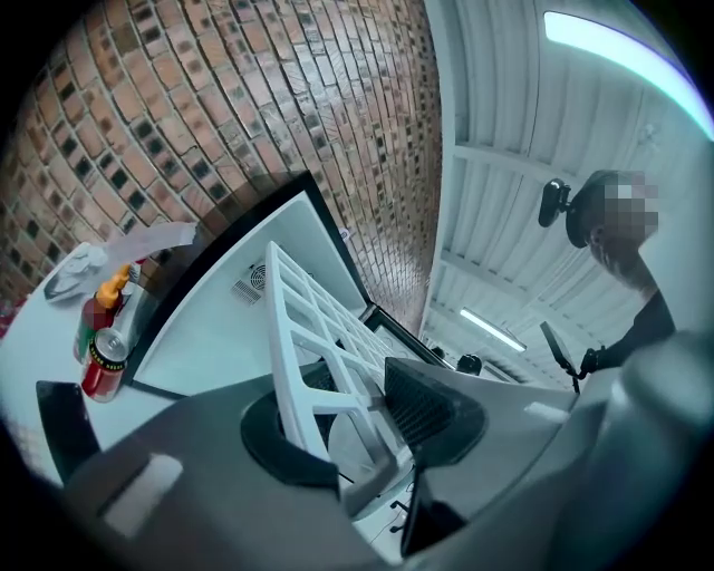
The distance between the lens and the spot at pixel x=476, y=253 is 6 ft.
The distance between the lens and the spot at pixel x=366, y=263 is 3 ft.
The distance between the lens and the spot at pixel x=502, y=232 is 5 ft.
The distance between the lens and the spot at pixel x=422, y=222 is 4 ft.
